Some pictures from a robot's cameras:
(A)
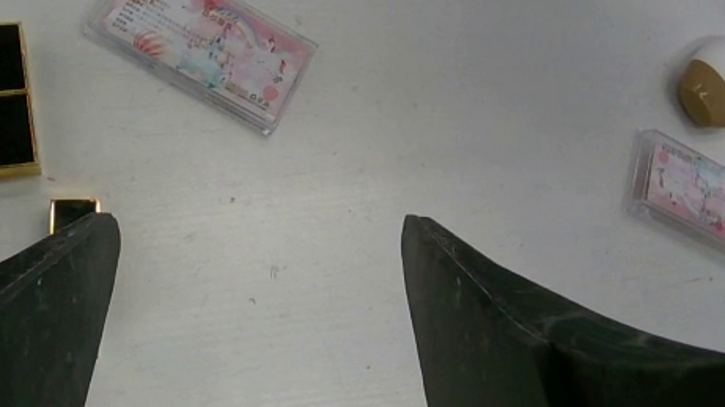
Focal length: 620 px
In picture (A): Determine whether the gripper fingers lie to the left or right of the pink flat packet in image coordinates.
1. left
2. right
2. right
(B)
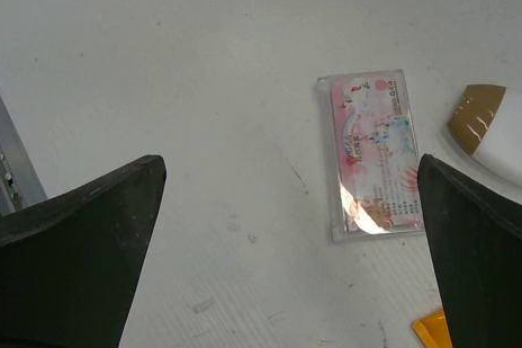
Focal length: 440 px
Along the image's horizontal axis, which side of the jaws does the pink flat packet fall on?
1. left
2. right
2. right
